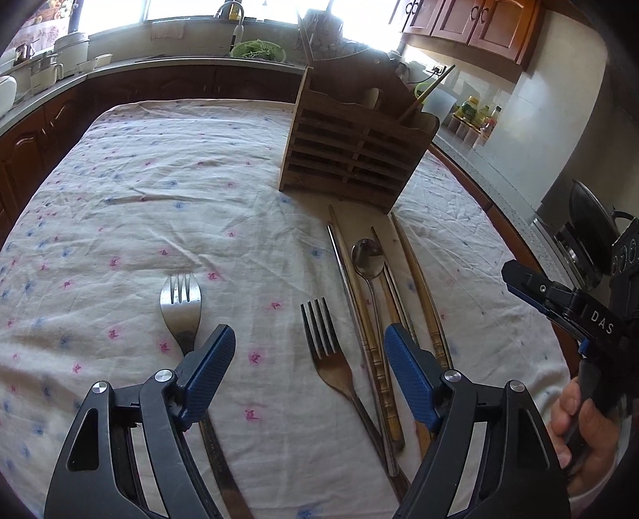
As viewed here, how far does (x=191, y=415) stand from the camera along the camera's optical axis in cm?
6.1

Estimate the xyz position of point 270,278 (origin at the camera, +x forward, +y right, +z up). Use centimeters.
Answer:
(18.5, -2.8, -1.2)

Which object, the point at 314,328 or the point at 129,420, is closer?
the point at 129,420

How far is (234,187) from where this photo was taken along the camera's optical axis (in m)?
0.24

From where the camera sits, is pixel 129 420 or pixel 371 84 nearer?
pixel 129 420

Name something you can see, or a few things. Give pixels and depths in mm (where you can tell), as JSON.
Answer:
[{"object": "spoon", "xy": [369, 260], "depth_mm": 212}, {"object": "pan", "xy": [590, 231]}, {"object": "silver fork", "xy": [182, 303], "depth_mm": 139}, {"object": "slatted wooden holder", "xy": [352, 156], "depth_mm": 236}, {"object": "darker fork", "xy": [323, 343], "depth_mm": 161}]

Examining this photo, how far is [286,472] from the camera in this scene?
10.1 centimetres

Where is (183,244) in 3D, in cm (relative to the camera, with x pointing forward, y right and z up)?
(18.1, -9.9, 1.4)

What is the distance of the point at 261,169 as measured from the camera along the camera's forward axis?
28.0 centimetres

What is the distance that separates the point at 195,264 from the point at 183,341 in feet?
0.21

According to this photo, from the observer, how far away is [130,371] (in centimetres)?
11.0

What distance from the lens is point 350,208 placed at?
27.6cm

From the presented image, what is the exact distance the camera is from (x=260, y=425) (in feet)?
0.38

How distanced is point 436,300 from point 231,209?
0.22 meters

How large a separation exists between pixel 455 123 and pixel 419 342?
1.12 meters

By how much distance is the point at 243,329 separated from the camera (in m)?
0.15

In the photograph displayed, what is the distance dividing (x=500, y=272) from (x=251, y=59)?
4.248 feet

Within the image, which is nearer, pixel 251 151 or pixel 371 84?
pixel 371 84
